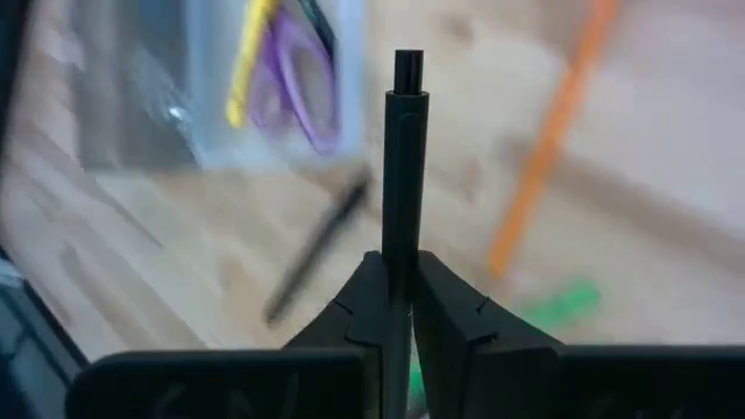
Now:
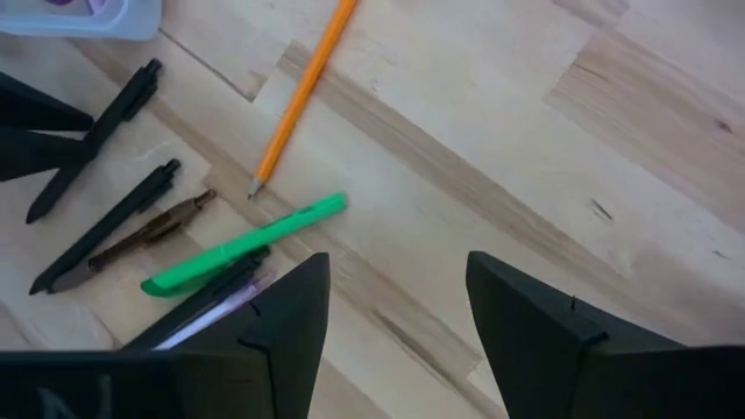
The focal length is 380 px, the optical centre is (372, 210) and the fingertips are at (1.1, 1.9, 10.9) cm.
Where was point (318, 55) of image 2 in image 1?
[541, 141]
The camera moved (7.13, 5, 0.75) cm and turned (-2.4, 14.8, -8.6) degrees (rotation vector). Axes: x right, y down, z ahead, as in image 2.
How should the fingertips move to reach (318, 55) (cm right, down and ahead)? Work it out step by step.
Same point in image 1: (541, 141)
Lens distortion: small
Corrected for the turn = (541, 141) rotated by (2.4, -14.8, 8.6) degrees = (443, 148)
Shift in x = 443 - 318 = 125 px
Pixels from centre = 443 - 372 = 71 px
Depth = (focal length × move right - pixels from centre × move ahead) / shift = (380 × 7.13 - 71 × 0.75) / 125 = (2709.4 - 53.25) / 125 = 2656.15 / 125 = 21.2 cm
Right of the camera = (x - centre x) × depth / focal length = (318 - 372) × 21.2 / 380 = -3.0 cm
Down from the camera = (y - centre y) × depth / focal length = (55 - 210) × 21.2 / 380 = -8.6 cm
Offset = (right, down, depth) - fingertips = (-3.0, -8.6, 21.2) - (1.1, 1.9, 10.9) = (-4.1, -10.5, 10.3) cm
Between the fingers? no
